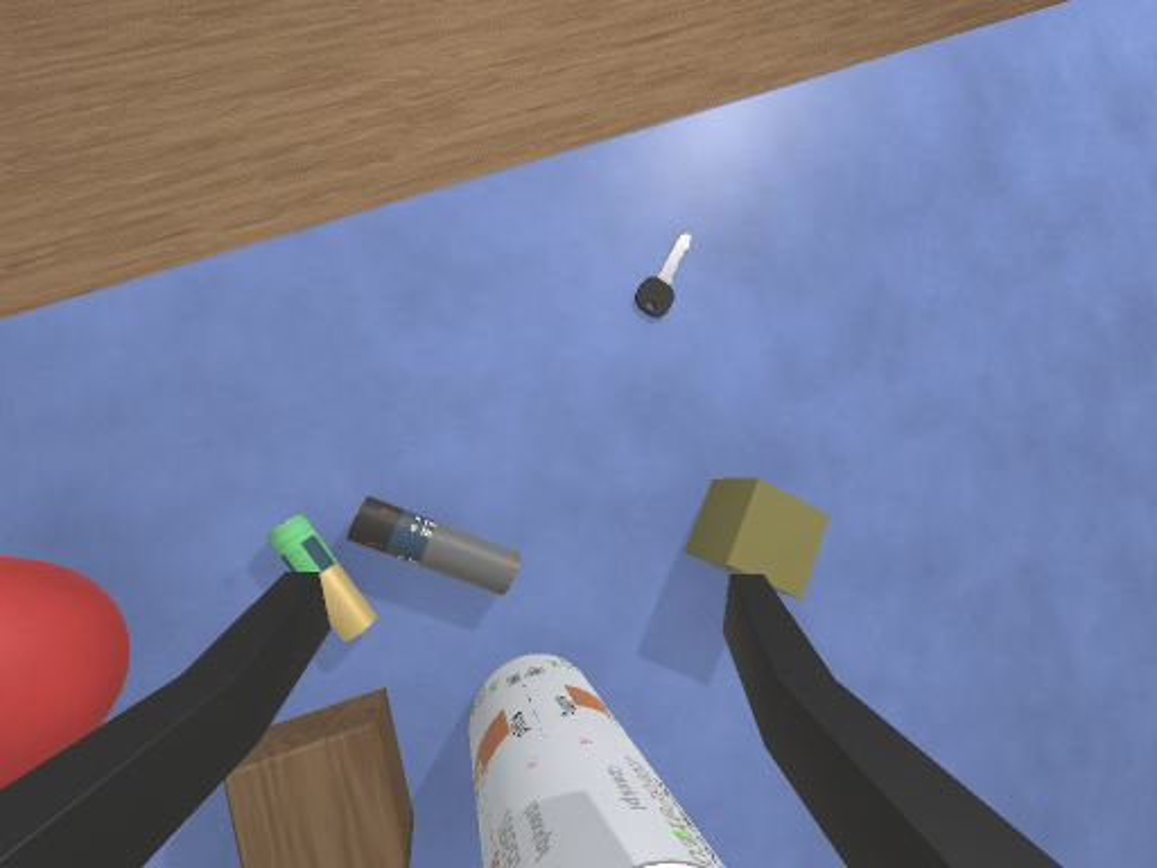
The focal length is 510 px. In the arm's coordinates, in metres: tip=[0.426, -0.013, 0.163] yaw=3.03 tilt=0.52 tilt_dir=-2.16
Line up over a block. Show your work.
Block: pixel (324, 792)
Where the gripper would land: (481, 539)
Error right in the picture: about -0.051 m
Error up in the picture: about -0.079 m
Picture right, in the arm's axes = (cos(yaw), sin(yaw)) = (cos(3.03), sin(3.03)) = (-0.994, 0.111)
Picture up, in the arm's axes = (-sin(yaw), cos(yaw)) = (-0.111, -0.994)
Move = error right * picture right + error up * picture up = -0.051 * (-0.994, 0.111) + (-0.079) * (-0.111, -0.994) = (0.059, 0.073) m
New position = tip + move = (0.426, -0.013) + (0.059, 0.073) = (0.485, 0.060) m
Distance to move = sqrt(0.059^2 + 0.073^2) = 0.094 m
Lined up already (within 0.02 m)? 0.094 >= 0.02, so no
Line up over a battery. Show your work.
Battery: pixel (435, 545)
Where the gripper would land: (481, 539)
Error right in the picture: about -0.018 m
Error up in the picture: about -0.002 m
Picture right, in the arm's axes = (cos(yaw), sin(yaw)) = (cos(3.03), sin(3.03)) = (-0.994, 0.111)
Picture up, in the arm's axes = (-sin(yaw), cos(yaw)) = (-0.111, -0.994)
Move = error right * picture right + error up * picture up = -0.018 * (-0.994, 0.111) + (-0.002) * (-0.111, -0.994) = (0.018, 0.000) m
New position = tip + move = (0.426, -0.013) + (0.018, 0.000) = (0.444, -0.013) m
Distance to move = sqrt(0.018^2 + 0.000^2) = 0.018 m
Lined up already (within 0.02 m)? 0.018 < 0.02, so yes
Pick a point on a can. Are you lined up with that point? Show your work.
Can: pixel (568, 778)
Where the gripper would land: (481, 539)
Error right in the picture: about 0.016 m
Error up in the picture: about -0.051 m
Picture right, in the arm's axes = (cos(yaw), sin(yaw)) = (cos(3.03), sin(3.03)) = (-0.994, 0.111)
Picture up, in the arm's axes = (-sin(yaw), cos(yaw)) = (-0.111, -0.994)
Move = error right * picture right + error up * picture up = 0.016 * (-0.994, 0.111) + (-0.051) * (-0.111, -0.994) = (-0.010, 0.052) m
New position = tip + move = (0.426, -0.013) + (-0.010, 0.052) = (0.416, 0.039) m
Distance to move = sqrt((-0.010)^2 + 0.052^2) = 0.053 m
Lined up (within 0.02 m)? 0.053 >= 0.02, so no
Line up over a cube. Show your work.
Cube: pixel (758, 532)
Where the gripper would land: (481, 539)
Error right in the picture: about 0.110 m
Error up in the picture: about 0.003 m
Picture right, in the arm's axes = (cos(yaw), sin(yaw)) = (cos(3.03), sin(3.03)) = (-0.994, 0.111)
Picture up, in the arm's axes = (-sin(yaw), cos(yaw)) = (-0.111, -0.994)
Move = error right * picture right + error up * picture up = 0.110 * (-0.994, 0.111) + 0.003 * (-0.111, -0.994) = (-0.110, 0.009) m
New position = tip + move = (0.426, -0.013) + (-0.110, 0.009) = (0.316, -0.004) m
Distance to move = sqrt((-0.110)^2 + 0.009^2) = 0.110 m
Lined up already (within 0.02 m)? 0.110 >= 0.02, so no
